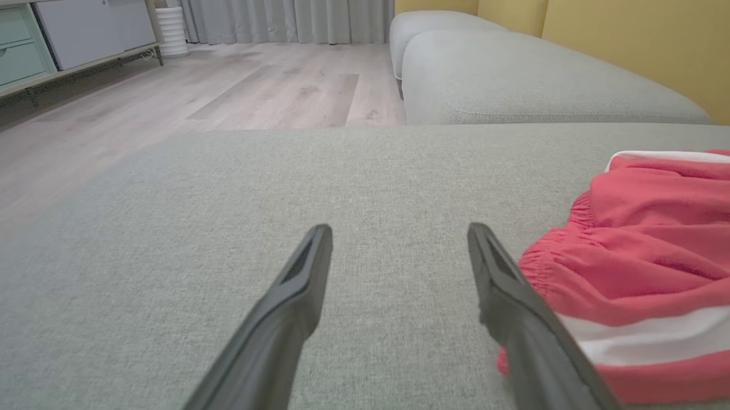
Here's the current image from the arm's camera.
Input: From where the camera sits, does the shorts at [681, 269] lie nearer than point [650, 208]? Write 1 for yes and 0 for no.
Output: 1
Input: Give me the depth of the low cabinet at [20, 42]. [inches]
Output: Approx. 64.6 inches
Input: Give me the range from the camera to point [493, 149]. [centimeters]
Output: Approx. 35.5 centimeters
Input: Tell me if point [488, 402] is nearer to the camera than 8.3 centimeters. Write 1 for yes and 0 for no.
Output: 0
